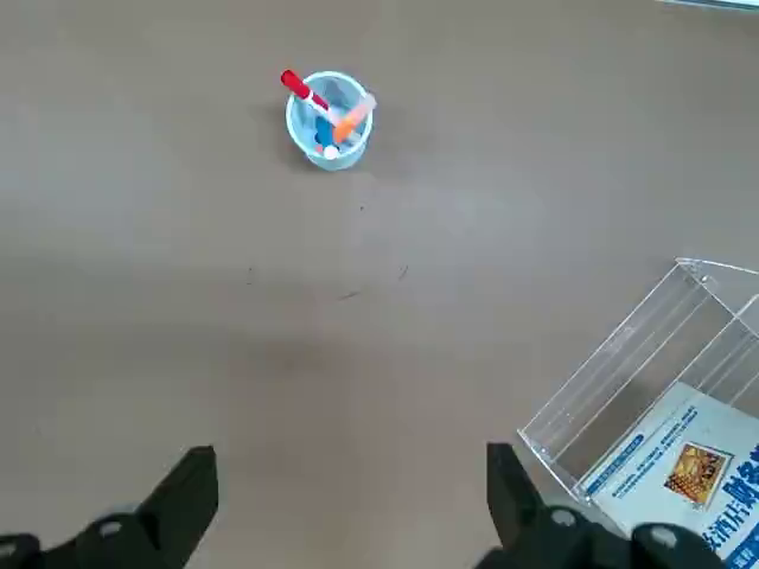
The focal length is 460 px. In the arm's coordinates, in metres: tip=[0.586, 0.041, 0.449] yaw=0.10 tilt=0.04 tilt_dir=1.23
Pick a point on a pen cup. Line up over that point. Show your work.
Pen cup: pixel (329, 119)
Going straight down, the gripper lands at: (370, 301)
Offset right in the picture ≈ -0.042 m
Offset up in the picture ≈ 0.210 m
Picture right, in the arm's axes = (cos(yaw), sin(yaw)) = (cos(0.10), sin(0.10)) = (0.995, 0.100)
Picture up, in the arm's axes = (-sin(yaw), cos(yaw)) = (-0.100, 0.995)
Move = offset right × picture right + offset up × picture up = -0.042 × (0.995, 0.100) + 0.210 × (-0.100, 0.995) = (-0.063, 0.205) m
New position = tip + move = (0.586, 0.041) + (-0.063, 0.205) = (0.523, 0.246) m
Length of the move = √((-0.063)² + 0.205²) = 0.214 m
Lined up to begin with (within 0.02 m)? 0.214 ≥ 0.02, so no
